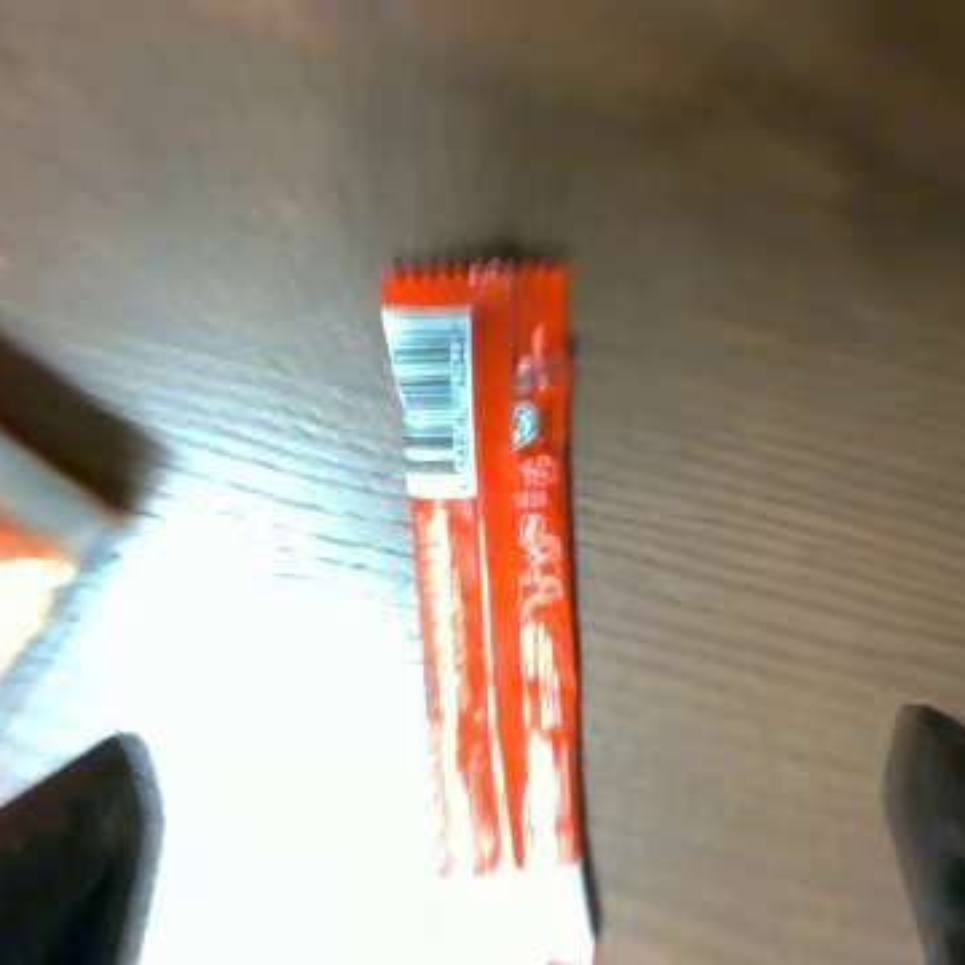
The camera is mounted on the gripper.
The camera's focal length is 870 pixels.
**Report the red snack bag seen at (x=475, y=317)'s offset above or below the gripper's aim line in the tool frame. Report lengths in centimetres. Round it. Digits only. Positive means up.**
3

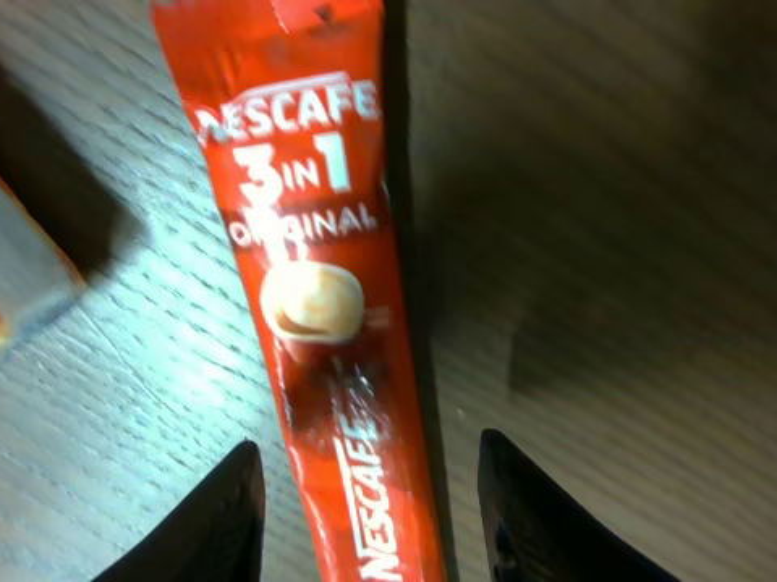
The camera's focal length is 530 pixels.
**Report the red snack bag seen at (x=274, y=59)'s offset above or below the gripper's aim line in the tool frame. Report lengths in centimetres. Round it. Digits only. Count up as positive.**
7

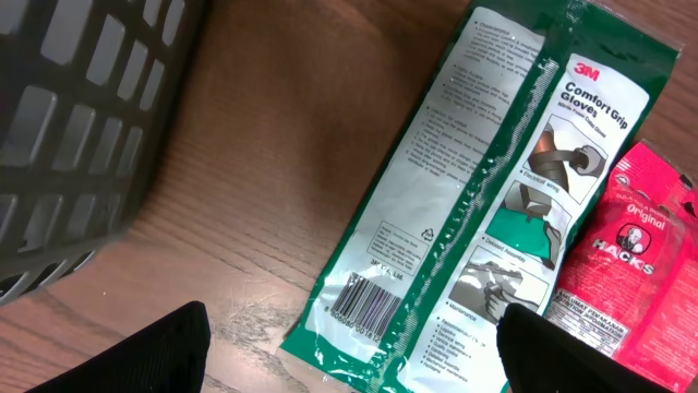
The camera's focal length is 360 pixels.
**Report the green glove package seen at (x=551, y=76)'s offset above or below the gripper's aim line in the tool frame. Report lengths in centimetres. Round it. Digits only. Use signs: + is up.**
4

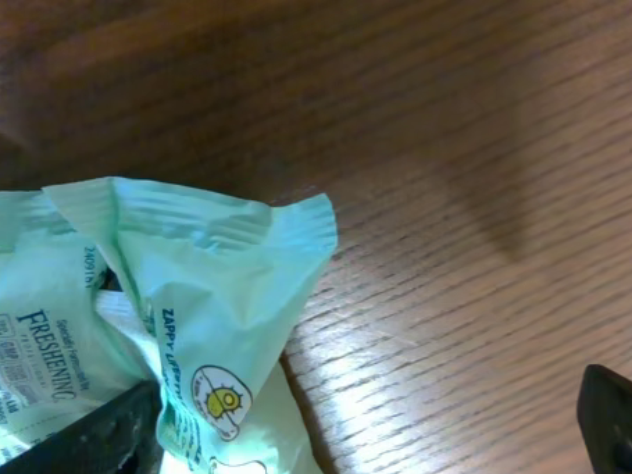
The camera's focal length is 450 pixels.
**Report the green glove package seen at (x=39, y=342)'s offset above or below the gripper's aim line in the tool frame. Report lengths in centimetres. Round it. Digits only. Use signs: + is up.**
2

